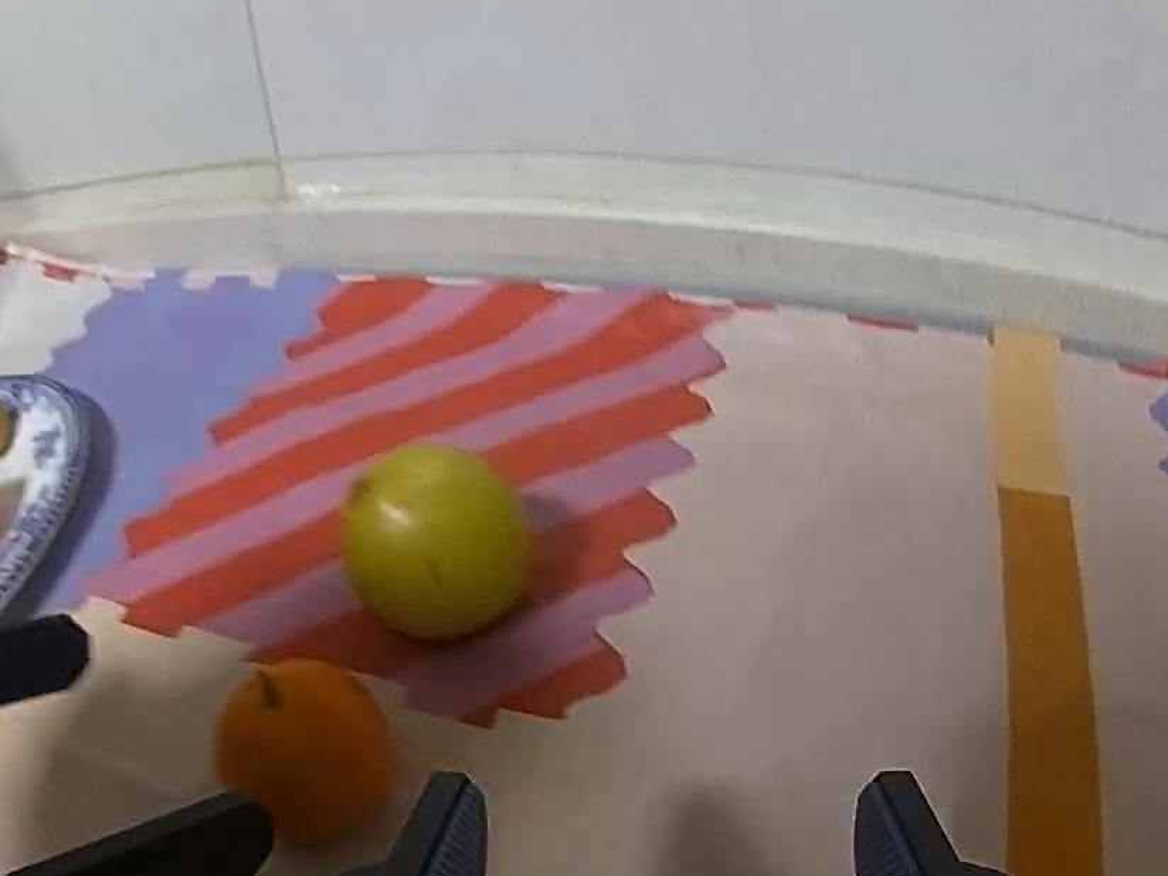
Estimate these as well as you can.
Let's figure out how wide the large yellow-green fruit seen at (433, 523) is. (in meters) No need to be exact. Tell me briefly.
Somewhere near 0.05 m.
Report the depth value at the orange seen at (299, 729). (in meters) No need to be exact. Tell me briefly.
The orange seen at (299, 729) sits about 0.17 m away.
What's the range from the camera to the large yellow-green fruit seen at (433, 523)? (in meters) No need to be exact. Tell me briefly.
It's roughly 0.20 m from the lens.
